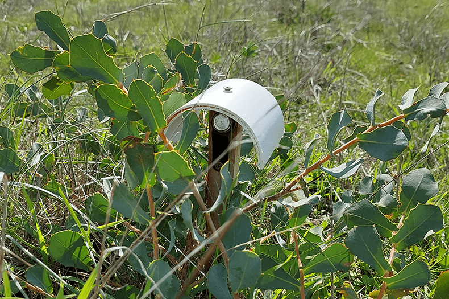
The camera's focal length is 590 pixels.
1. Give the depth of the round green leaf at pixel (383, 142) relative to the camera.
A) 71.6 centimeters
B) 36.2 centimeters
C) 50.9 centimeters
C)
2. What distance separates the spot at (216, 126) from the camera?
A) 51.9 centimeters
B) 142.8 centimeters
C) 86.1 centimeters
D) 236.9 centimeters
A)
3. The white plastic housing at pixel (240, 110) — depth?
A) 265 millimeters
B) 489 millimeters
B)
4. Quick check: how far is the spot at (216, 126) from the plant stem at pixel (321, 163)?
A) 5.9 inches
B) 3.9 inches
B)
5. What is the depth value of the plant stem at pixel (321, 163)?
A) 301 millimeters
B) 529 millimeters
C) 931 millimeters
B)
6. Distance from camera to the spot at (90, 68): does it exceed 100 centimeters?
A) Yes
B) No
B)
